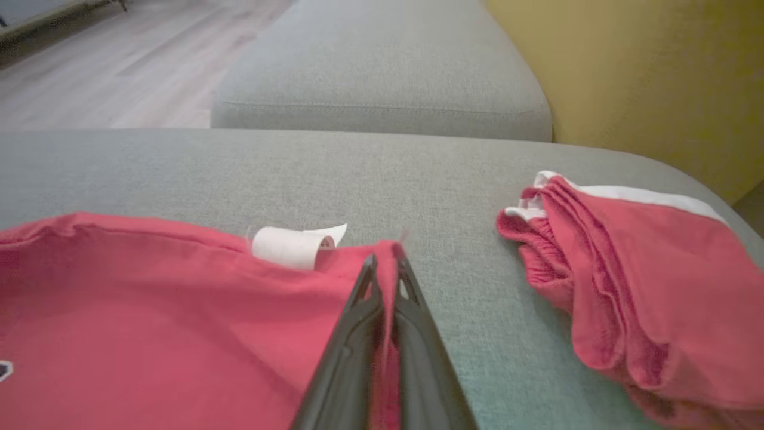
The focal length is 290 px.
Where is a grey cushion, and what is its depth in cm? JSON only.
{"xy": [380, 66], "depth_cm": 44.9}
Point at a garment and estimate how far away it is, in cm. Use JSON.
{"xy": [640, 264], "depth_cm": 13.3}
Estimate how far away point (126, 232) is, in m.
0.14
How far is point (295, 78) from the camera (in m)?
0.44
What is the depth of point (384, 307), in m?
0.08
